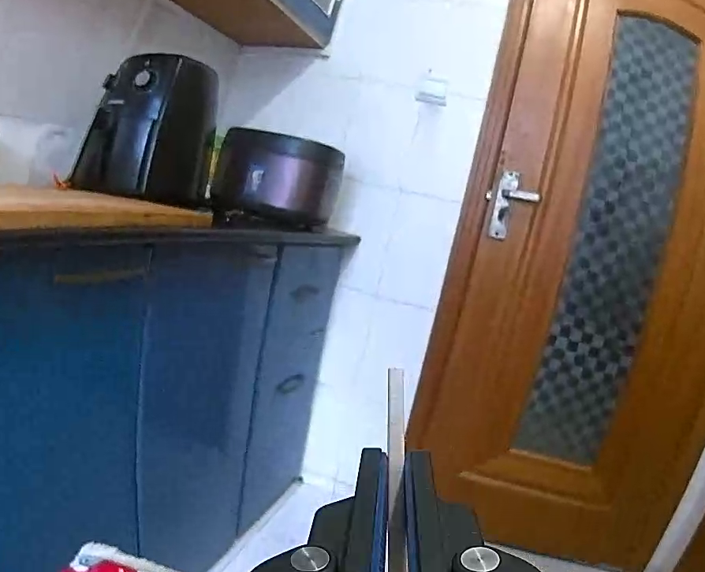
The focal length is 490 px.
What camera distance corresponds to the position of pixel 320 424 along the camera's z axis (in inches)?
56.45

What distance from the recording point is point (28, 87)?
77.5 cm

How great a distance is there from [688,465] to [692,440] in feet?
0.260

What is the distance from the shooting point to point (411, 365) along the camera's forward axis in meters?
1.336

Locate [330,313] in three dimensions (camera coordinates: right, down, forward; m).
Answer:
(-0.062, 0.077, 1.393)

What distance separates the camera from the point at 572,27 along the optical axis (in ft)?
3.619

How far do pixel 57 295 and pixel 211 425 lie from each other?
0.486 m

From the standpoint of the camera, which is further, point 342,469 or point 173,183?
point 342,469

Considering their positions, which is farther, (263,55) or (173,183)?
(263,55)

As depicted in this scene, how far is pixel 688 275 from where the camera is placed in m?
1.072

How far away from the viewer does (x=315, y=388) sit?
1.425m

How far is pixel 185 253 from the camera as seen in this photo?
685 millimetres

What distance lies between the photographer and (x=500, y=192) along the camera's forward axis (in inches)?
47.09

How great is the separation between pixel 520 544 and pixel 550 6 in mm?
1570

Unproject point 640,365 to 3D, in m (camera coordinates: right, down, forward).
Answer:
(0.767, 0.199, 1.127)

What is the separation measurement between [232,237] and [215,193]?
16.16 inches

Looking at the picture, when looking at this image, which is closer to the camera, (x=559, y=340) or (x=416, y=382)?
(x=559, y=340)

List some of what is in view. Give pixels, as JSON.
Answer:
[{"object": "pale wooden chopstick", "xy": [396, 407]}]
